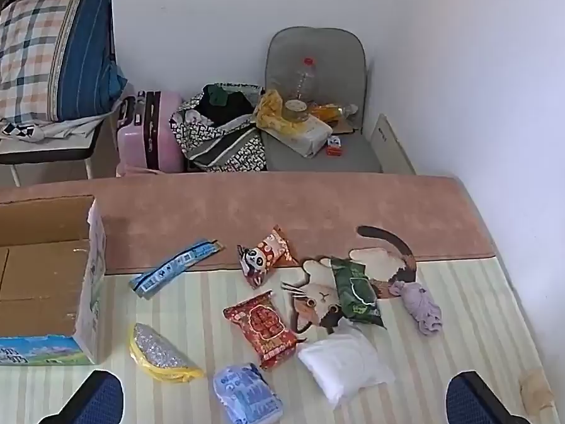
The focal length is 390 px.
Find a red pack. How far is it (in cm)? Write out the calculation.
Position in the image: (266, 329)
Edges: (245, 300), (281, 362)
Span in pixels = sqrt((281 - 245)^2 + (362 - 300)^2) = 72 px
Real span ≈ 11.1 cm
Distance from the camera = focal length * real span / span in pixels = 390 * 11.1 / 72 = 60.1 cm
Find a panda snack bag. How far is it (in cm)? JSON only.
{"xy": [264, 255], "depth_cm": 64.0}
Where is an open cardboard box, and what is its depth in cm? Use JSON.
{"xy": [4, 282], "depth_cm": 55.5}
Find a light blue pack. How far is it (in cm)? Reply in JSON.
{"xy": [246, 397], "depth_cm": 50.1}
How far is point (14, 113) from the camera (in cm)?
107.5
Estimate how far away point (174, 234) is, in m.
0.68
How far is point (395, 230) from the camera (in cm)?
76.6
